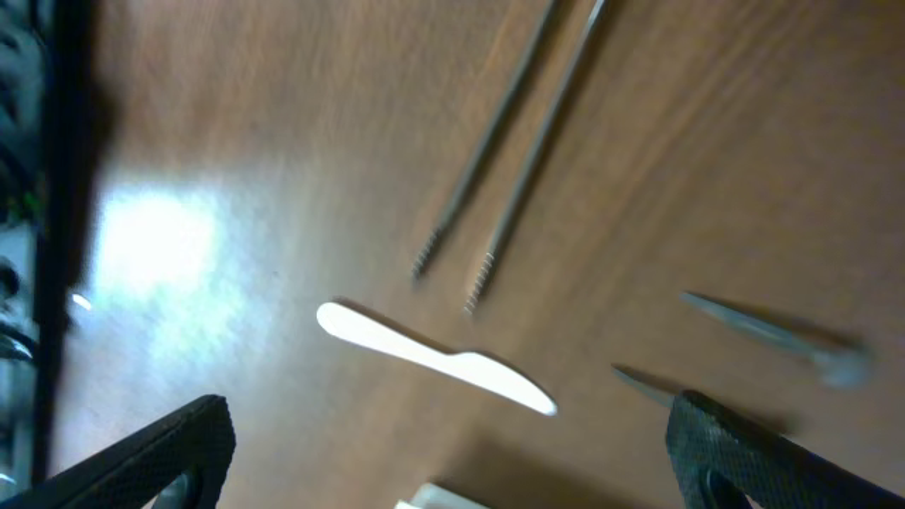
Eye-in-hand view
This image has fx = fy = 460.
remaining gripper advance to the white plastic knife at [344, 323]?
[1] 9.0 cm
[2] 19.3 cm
[2]
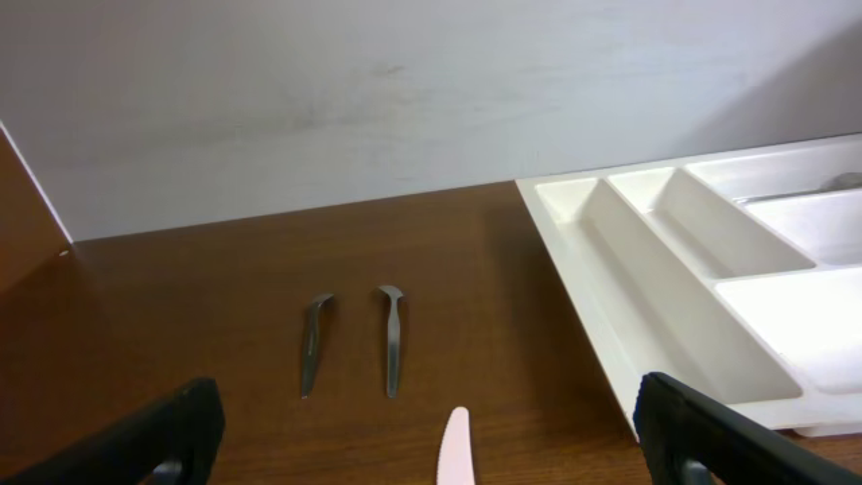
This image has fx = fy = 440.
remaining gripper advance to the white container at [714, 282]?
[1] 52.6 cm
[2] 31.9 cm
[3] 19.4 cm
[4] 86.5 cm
[3]
